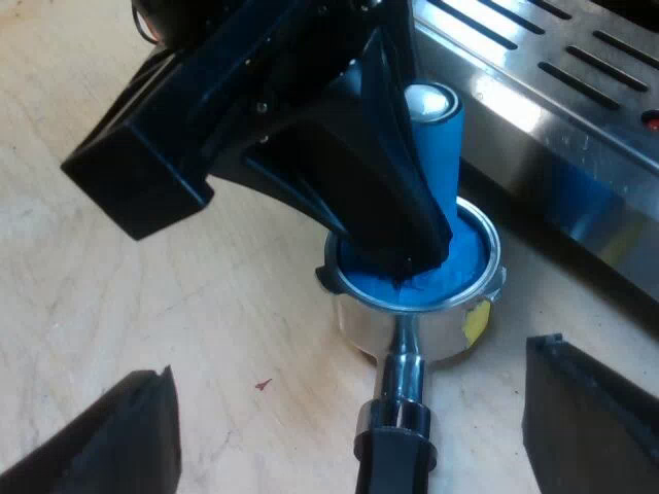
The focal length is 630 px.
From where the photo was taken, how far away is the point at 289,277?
0.26m

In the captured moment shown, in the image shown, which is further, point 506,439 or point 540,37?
point 540,37

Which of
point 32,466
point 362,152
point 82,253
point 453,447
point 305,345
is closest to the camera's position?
point 32,466

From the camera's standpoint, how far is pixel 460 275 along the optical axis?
209 mm

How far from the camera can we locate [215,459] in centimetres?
21.5

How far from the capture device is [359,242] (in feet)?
0.62

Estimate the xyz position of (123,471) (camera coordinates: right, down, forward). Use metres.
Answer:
(-0.029, 0.029, 0.086)

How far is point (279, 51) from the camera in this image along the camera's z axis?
5.92 inches

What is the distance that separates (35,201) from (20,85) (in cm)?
9.8

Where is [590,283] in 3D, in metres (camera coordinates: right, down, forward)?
(0.098, 0.010, 0.247)

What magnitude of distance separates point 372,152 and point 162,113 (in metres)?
0.06

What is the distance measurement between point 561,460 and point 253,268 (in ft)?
0.60

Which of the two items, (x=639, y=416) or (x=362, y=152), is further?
(x=362, y=152)

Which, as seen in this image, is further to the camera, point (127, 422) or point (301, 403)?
point (301, 403)

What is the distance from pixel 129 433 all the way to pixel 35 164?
269 millimetres

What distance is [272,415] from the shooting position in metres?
0.22

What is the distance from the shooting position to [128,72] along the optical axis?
358 mm

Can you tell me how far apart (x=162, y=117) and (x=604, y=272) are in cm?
17.1

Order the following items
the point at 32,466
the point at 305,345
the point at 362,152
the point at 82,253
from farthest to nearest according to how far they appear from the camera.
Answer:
1. the point at 82,253
2. the point at 305,345
3. the point at 362,152
4. the point at 32,466

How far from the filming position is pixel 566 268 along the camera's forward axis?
25.2 centimetres

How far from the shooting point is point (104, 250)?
10.94 inches

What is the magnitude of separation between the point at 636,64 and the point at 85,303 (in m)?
0.24

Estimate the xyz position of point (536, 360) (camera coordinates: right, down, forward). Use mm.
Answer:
(33, 17, 107)
